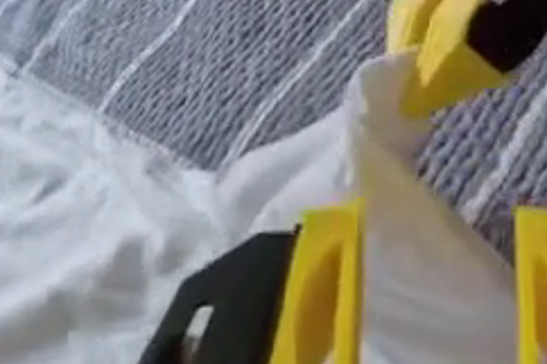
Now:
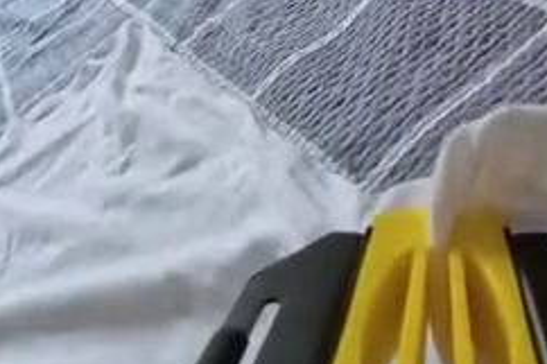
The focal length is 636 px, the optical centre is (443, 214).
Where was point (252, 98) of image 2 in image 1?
[99, 111]
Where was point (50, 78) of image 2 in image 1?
out of view
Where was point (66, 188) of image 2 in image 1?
out of view
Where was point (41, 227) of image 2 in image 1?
out of view
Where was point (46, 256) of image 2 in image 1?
out of view
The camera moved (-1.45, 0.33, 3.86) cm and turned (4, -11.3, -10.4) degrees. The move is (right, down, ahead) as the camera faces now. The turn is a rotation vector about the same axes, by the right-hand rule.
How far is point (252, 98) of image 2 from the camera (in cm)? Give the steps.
In image 1: (99, 111)
Lens distortion: too large to triangulate
Estimated depth ≈ 52.5 cm
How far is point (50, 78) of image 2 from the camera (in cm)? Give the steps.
In image 1: out of view, so can't triangulate
Estimated depth ≈ 73.3 cm
